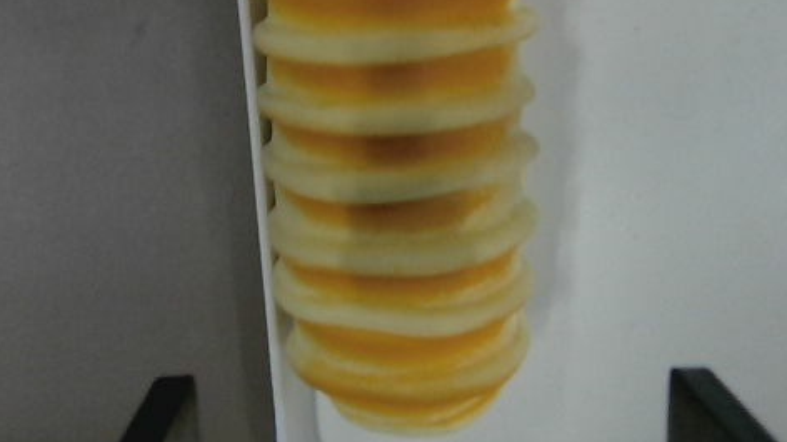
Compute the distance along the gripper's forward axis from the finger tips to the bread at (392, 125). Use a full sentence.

The fingertips would draw even with the bread at (392, 125) after a forward move of 0.5 inches.

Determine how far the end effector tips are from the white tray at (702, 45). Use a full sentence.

The white tray at (702, 45) lies roughly 4.6 inches from the fingertips.

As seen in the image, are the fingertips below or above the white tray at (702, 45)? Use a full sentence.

In the image, the fingertips are below the white tray at (702, 45).

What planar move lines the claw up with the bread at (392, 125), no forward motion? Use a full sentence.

To center the bread at (392, 125) on the tool axis, the gripper moves 0.3 inches to the left and 2.1 inches up.

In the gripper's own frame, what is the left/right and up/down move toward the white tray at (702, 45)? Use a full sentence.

In the gripper frame, pointing the fingers straight at the white tray at (702, 45) calls for a shift of 3.0 inches to the right and 2.7 inches up.

